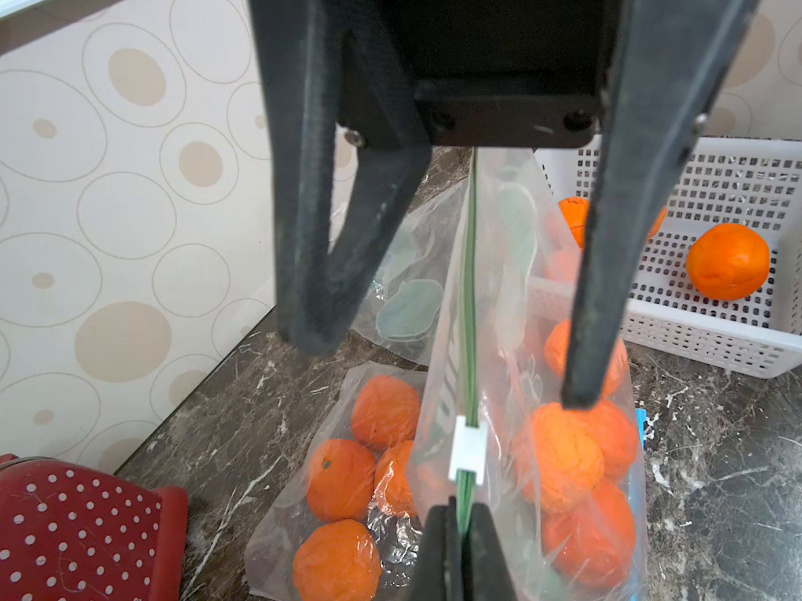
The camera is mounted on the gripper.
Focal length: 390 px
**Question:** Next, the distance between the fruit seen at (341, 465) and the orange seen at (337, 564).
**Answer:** Approx. 7.5 cm

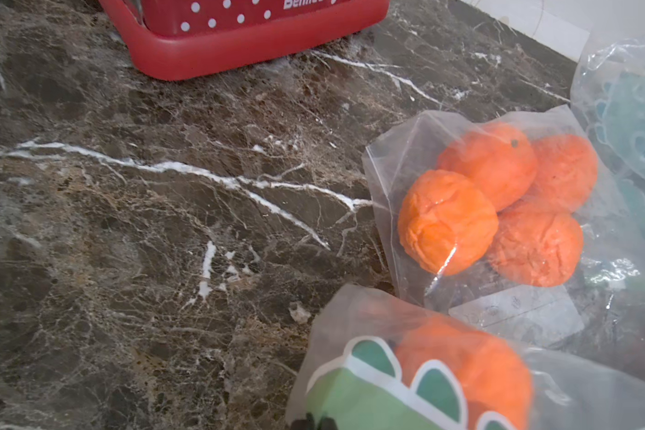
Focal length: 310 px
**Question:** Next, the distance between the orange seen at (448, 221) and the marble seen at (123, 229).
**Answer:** Approx. 22.3 cm

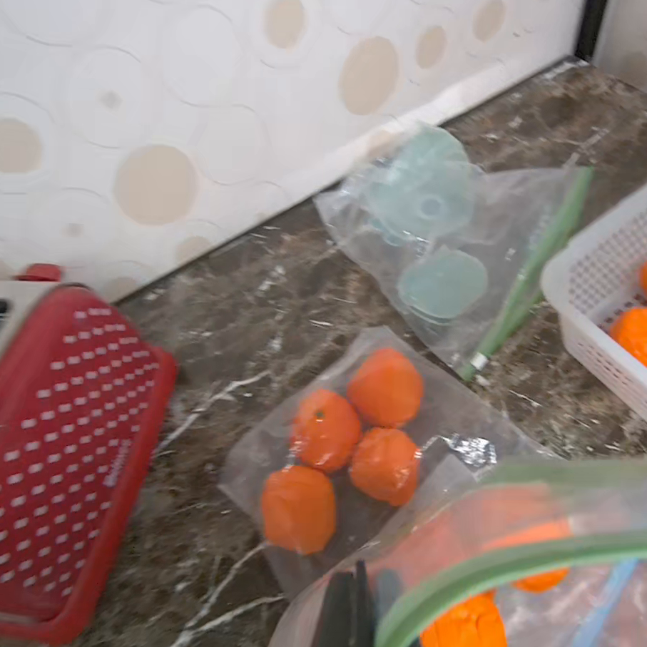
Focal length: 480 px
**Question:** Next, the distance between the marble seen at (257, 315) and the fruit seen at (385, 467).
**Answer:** Approx. 27.0 cm

